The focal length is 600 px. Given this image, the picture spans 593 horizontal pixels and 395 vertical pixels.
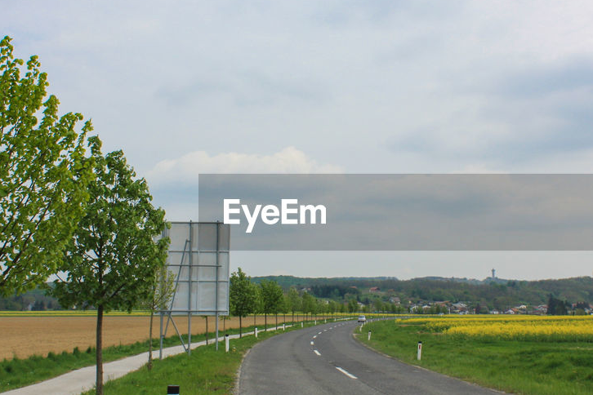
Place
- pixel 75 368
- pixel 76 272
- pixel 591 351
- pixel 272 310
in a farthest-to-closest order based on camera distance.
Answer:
pixel 272 310
pixel 591 351
pixel 75 368
pixel 76 272

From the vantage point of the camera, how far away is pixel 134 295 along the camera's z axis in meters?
16.2

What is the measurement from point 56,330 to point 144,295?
5836 cm

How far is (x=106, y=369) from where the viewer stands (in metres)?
24.7

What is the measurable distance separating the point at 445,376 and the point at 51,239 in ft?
49.6

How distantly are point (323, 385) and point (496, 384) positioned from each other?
4.86 m

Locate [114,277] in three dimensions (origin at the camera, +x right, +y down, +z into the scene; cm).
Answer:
(-463, 207, 1608)

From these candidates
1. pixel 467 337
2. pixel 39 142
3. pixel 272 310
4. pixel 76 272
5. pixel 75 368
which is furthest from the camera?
pixel 272 310

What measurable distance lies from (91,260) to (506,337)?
3943 centimetres

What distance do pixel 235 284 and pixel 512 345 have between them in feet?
80.5

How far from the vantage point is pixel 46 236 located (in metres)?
7.22

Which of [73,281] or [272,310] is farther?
[272,310]

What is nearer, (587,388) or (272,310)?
(587,388)

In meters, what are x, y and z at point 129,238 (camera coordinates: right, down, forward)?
(-4.28, 1.09, 16.16)

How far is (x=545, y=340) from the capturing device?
147 feet

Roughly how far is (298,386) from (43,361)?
12733mm

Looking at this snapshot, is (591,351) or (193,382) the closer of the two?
(193,382)

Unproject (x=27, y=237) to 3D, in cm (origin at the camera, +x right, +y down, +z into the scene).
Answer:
(-303, 46, 719)

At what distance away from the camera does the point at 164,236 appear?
759 inches

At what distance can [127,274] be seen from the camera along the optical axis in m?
16.1

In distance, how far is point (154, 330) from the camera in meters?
72.4

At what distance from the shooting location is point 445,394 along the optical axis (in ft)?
48.1

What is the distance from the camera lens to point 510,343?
40.5 m
